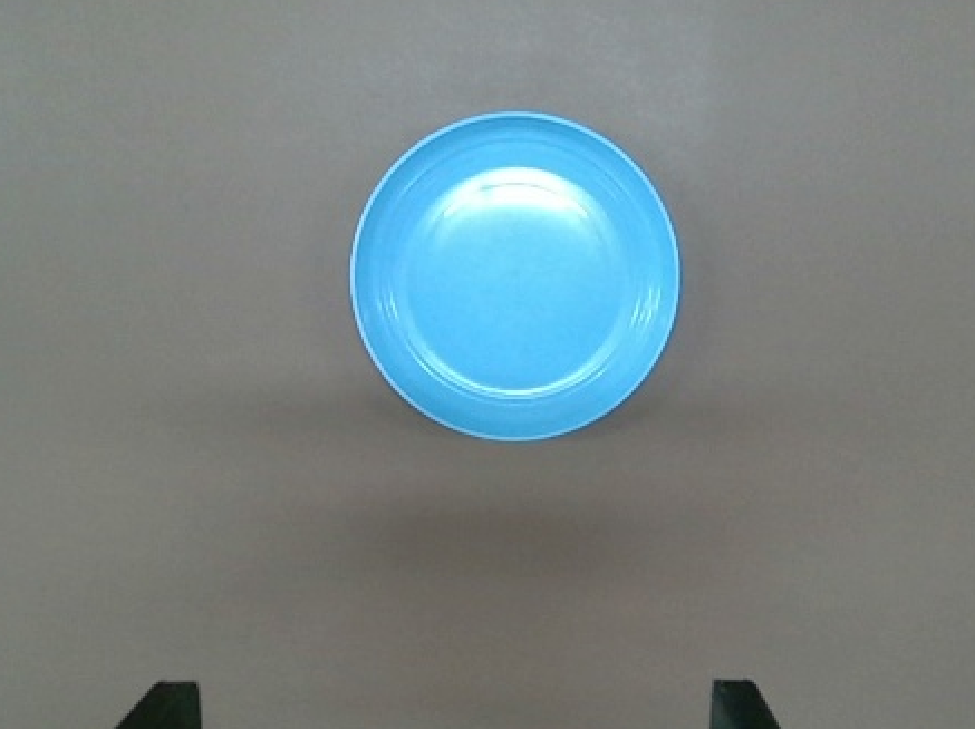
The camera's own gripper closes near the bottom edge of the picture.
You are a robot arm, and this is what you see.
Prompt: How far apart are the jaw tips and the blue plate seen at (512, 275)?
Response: 38.7 cm away.

